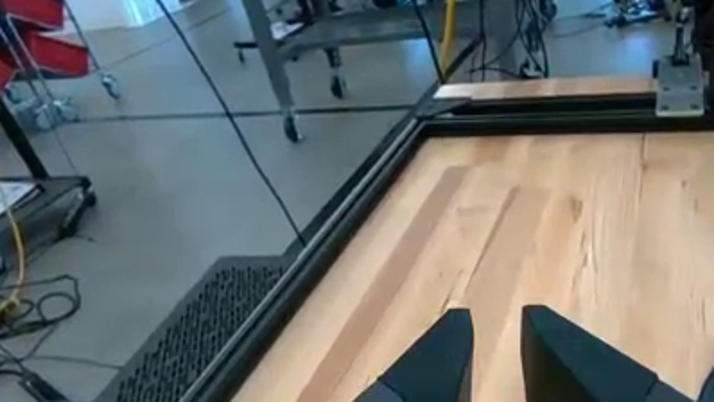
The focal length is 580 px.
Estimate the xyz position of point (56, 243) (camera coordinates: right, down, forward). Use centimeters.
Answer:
(-127.3, 18.8, 270.3)

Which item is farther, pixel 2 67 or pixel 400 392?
pixel 2 67

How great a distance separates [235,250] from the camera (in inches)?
88.95

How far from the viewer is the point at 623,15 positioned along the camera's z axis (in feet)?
11.218

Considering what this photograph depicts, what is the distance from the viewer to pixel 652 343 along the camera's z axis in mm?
375

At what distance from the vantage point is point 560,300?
438mm

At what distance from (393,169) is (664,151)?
0.304m

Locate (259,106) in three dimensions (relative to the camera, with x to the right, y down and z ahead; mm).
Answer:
(-550, -544, 3556)

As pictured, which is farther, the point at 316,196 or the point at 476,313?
the point at 316,196

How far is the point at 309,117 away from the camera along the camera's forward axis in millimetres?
3290

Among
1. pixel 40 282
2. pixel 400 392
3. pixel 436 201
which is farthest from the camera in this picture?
pixel 40 282

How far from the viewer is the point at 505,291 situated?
0.465 metres

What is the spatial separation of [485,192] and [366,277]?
6.60 inches

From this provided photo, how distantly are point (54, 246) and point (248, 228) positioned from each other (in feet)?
2.975

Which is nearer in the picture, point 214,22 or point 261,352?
point 261,352

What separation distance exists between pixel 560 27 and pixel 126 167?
2.652 m

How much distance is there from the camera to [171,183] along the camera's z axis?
295.4 centimetres

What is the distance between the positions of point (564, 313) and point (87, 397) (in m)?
1.692

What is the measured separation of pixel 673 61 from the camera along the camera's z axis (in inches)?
28.04

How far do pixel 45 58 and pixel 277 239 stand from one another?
2.638 meters

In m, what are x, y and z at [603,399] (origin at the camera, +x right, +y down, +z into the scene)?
(0.029, 0.023, 0.064)

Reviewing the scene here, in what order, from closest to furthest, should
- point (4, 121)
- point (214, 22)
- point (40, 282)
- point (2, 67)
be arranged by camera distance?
1. point (40, 282)
2. point (4, 121)
3. point (2, 67)
4. point (214, 22)

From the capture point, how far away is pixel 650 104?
656mm
